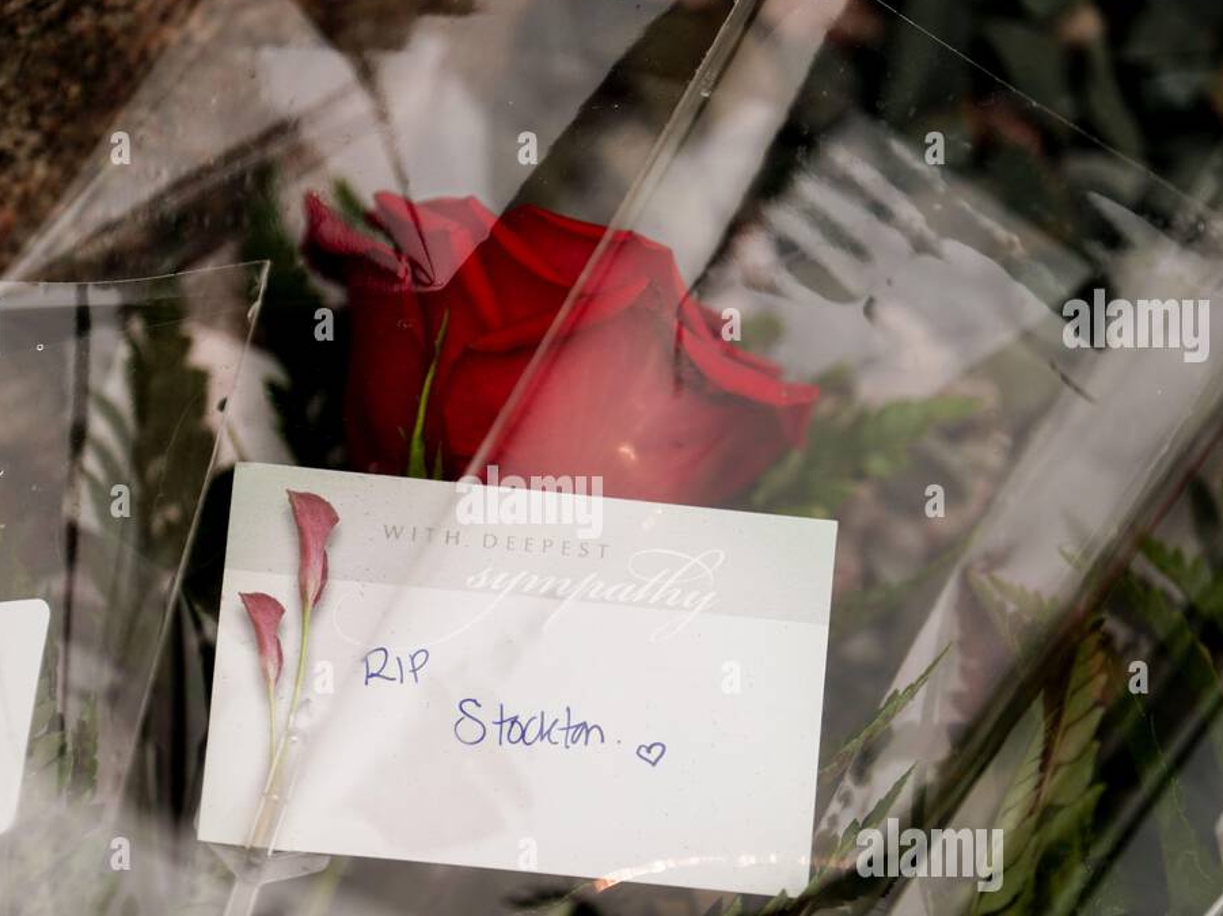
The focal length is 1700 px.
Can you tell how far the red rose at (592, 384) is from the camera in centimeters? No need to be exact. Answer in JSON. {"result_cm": 26}
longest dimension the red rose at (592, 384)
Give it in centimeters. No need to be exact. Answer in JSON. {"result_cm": 8}
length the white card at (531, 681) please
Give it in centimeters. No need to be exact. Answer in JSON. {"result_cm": 9}
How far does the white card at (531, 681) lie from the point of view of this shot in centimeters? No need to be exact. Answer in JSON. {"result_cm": 26}
